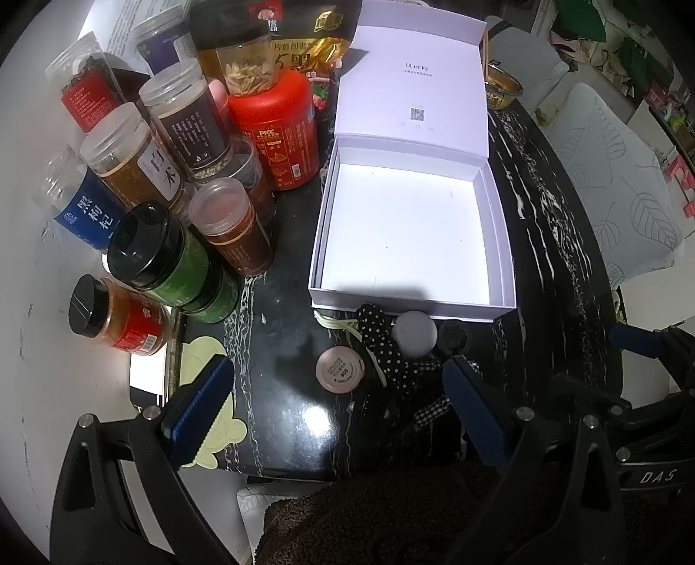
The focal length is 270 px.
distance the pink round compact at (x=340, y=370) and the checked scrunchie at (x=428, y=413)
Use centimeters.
11
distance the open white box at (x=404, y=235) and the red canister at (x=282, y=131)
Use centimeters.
20
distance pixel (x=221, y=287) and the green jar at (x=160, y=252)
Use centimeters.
11
